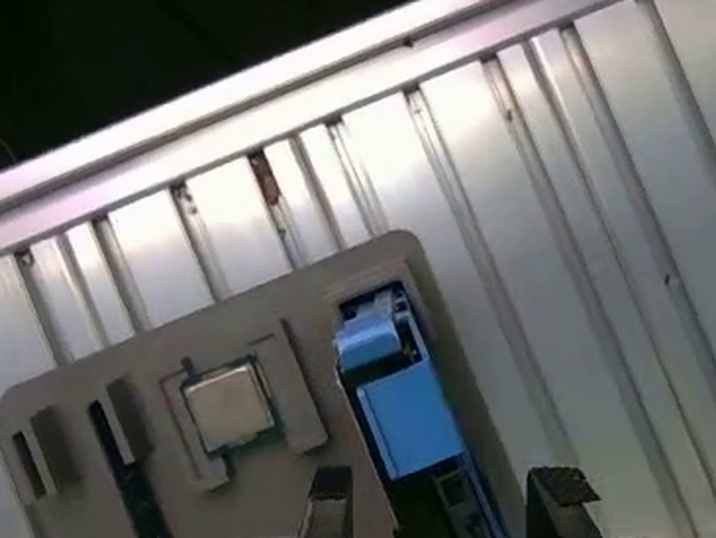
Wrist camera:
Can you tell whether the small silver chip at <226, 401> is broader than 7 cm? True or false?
false
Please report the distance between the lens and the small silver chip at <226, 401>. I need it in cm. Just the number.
34.1
